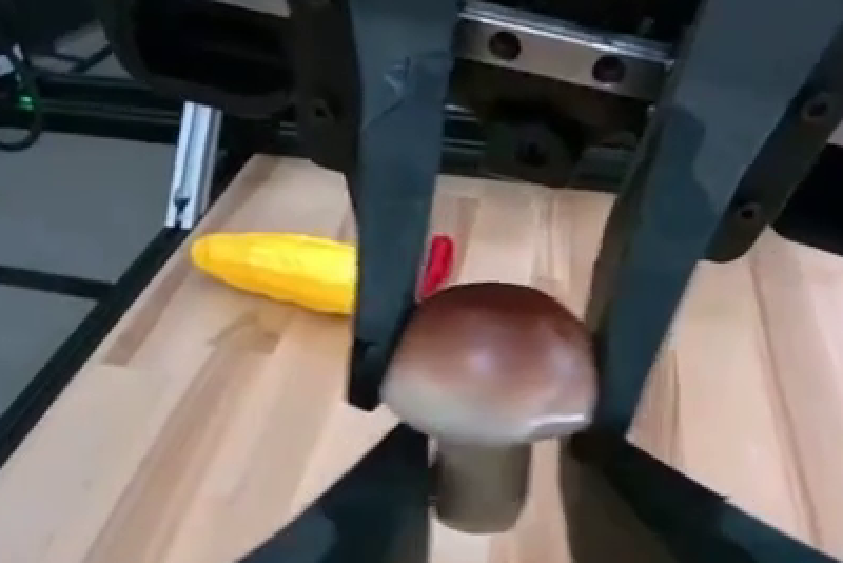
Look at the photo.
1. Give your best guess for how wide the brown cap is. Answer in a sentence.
The width across the brown cap works out to 25 millimetres.
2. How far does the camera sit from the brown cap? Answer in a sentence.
Along the camera's viewing axis, the brown cap is 83 millimetres out.
